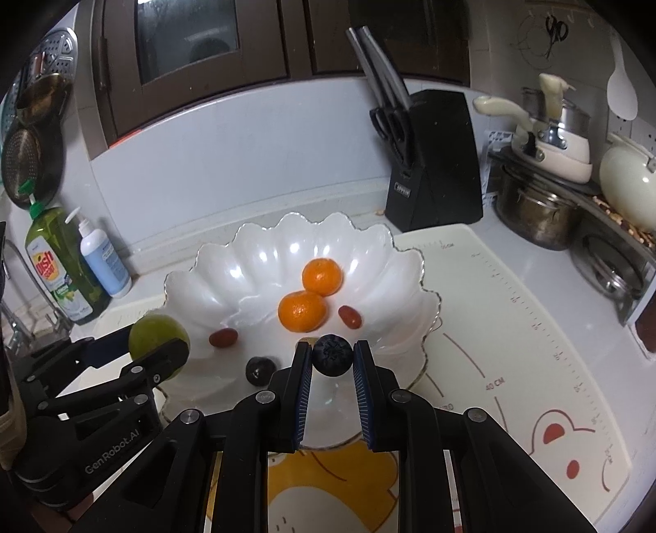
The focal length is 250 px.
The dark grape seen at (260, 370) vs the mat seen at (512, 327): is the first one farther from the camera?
no

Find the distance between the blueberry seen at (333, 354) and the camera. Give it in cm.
11.6

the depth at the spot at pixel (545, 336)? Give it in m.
0.217

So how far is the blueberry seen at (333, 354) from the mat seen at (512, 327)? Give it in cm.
24.4

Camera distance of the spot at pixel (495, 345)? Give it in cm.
22.6

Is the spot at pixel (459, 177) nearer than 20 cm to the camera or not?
no

